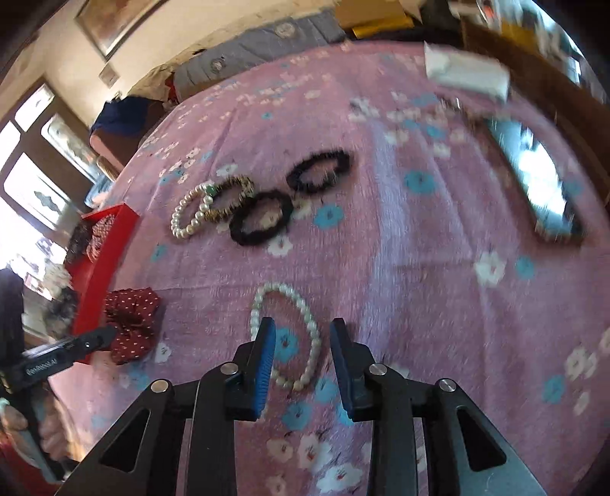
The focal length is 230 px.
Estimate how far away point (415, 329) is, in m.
0.12
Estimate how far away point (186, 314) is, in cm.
17.6
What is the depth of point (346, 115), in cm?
22.9
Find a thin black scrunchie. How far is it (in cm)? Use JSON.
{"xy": [252, 238], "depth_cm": 18.3}
